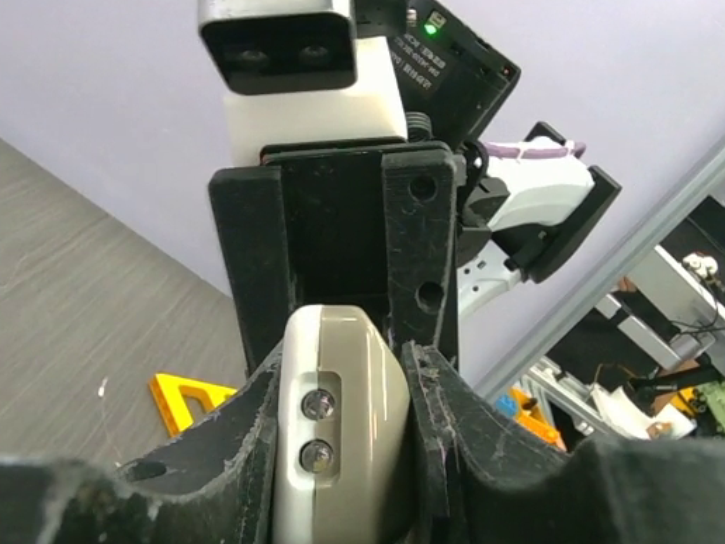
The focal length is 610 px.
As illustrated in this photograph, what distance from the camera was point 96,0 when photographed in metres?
0.774

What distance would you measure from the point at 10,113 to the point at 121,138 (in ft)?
0.510

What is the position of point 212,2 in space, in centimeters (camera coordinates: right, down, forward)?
(-4.0, -7.2, 16.2)

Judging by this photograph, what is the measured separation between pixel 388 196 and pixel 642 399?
4.928 feet

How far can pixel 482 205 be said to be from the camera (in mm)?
345

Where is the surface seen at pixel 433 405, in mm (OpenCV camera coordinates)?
(12, 22, 99)

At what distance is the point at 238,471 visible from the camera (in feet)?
0.240

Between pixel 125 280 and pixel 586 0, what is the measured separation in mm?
656

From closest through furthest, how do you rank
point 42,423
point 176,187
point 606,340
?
point 42,423 < point 176,187 < point 606,340

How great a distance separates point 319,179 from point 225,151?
0.674m

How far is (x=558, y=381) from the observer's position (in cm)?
146.4

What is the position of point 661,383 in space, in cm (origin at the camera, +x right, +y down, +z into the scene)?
(72.9, 27.1, 145.7)

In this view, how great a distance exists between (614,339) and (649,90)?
0.862m

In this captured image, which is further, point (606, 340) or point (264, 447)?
point (606, 340)

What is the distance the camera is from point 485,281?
0.561 metres

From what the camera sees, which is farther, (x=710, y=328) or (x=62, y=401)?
(x=710, y=328)

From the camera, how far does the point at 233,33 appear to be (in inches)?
6.55

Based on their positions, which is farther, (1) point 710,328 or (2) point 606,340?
(2) point 606,340

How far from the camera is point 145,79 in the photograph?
80.5 cm

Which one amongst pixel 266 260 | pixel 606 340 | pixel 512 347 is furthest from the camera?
pixel 606 340

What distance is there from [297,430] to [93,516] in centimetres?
6.1

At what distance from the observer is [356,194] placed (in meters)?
0.196

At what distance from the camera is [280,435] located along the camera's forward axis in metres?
0.092
